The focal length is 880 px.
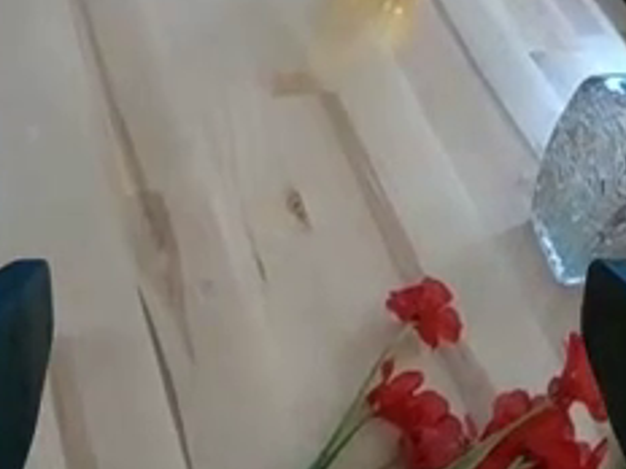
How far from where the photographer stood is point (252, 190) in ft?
1.372

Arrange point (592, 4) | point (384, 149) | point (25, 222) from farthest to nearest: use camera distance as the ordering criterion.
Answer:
1. point (592, 4)
2. point (384, 149)
3. point (25, 222)

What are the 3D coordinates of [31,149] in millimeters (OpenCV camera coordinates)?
(-132, -40, 400)

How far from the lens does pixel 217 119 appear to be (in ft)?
1.433

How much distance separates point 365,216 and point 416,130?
0.069 metres

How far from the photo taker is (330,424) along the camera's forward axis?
14.26 inches

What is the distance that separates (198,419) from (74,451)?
0.049 metres

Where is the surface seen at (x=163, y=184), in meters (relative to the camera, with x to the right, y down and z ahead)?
(-0.070, -0.024, 0.407)

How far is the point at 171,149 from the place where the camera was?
42.0 cm

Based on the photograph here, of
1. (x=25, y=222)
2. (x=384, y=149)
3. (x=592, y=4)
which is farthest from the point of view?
(x=592, y=4)

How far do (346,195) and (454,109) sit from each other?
95 mm

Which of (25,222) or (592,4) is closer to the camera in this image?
(25,222)

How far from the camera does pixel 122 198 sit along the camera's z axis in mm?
397

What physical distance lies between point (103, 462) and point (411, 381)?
0.404 feet

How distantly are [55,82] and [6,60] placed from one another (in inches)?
1.09

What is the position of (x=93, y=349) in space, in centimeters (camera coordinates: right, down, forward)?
(-8.9, 4.6, 35.4)

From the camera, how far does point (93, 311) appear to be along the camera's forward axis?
36.3cm

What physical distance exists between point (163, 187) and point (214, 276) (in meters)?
0.052

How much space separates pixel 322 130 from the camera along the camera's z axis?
0.451 m

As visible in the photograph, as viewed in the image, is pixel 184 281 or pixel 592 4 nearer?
pixel 184 281

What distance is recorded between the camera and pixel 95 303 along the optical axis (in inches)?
14.36

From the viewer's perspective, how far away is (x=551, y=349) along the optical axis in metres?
0.409
